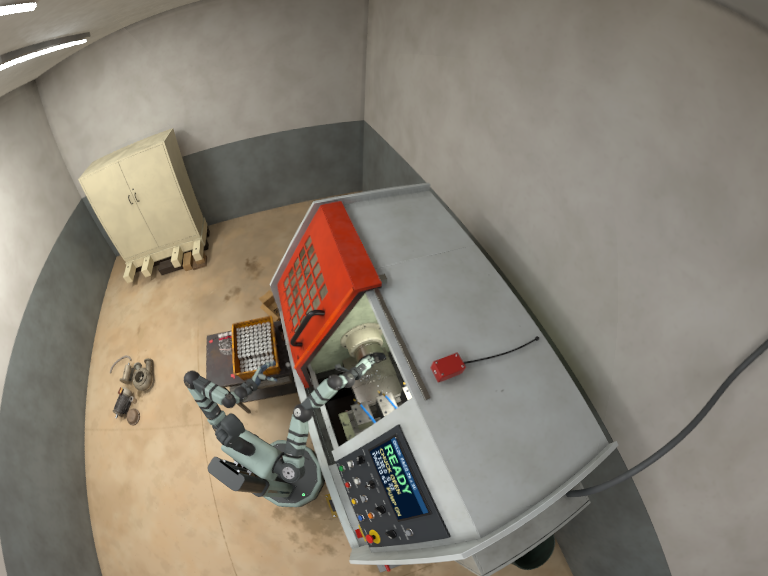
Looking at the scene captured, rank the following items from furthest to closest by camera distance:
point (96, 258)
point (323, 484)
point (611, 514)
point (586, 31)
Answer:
point (96, 258)
point (323, 484)
point (611, 514)
point (586, 31)

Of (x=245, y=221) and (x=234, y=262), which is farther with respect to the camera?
(x=245, y=221)

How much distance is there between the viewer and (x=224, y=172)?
329.7cm

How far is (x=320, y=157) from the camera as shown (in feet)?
12.198

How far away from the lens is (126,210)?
2.458 meters

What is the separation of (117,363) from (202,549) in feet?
7.070

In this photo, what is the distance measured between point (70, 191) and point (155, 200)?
4.957ft

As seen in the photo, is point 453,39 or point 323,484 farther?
point 323,484

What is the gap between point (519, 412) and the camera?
888 millimetres

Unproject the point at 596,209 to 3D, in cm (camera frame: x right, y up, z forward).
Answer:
(94.7, 35.0, 106.4)

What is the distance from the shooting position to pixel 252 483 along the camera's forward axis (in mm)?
1063

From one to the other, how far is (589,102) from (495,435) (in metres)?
1.374

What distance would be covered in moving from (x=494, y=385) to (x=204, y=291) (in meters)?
3.222

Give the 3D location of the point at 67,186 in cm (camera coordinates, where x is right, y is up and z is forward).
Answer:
(-399.8, 128.2, 206.6)

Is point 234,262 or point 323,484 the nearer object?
point 323,484

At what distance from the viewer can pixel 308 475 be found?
5.794 feet

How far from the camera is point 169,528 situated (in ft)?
4.701

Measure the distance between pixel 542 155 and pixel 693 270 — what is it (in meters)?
0.912

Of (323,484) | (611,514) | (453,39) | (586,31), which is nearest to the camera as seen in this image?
(586,31)

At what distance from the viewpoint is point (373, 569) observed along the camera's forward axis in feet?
4.924

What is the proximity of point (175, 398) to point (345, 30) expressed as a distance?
4273 mm

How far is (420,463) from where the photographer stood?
0.849 m

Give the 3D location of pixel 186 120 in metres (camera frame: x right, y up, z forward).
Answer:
(-2.309, 1.958, 2.567)
